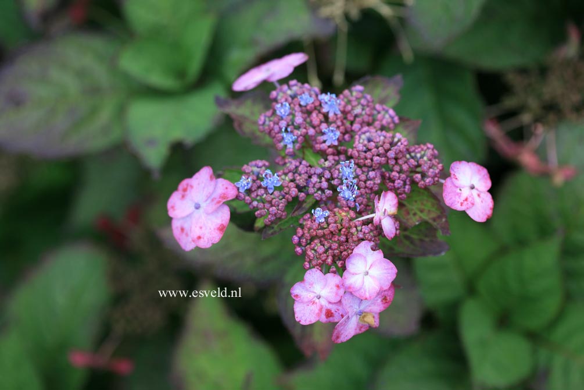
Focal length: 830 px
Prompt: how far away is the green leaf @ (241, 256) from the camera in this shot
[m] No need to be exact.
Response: I'd estimate 0.32 m.

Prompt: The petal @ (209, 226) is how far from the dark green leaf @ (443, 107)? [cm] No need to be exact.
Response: 17 cm or so.

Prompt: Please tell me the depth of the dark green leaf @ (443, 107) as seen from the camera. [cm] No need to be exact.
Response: Roughly 39 cm.

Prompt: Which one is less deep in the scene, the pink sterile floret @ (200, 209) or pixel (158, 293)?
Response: The pink sterile floret @ (200, 209) is closer to the camera.

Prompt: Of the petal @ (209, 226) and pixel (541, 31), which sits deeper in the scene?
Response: It would be pixel (541, 31).

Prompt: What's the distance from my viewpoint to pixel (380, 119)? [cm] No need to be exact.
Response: Its depth is about 28 cm.

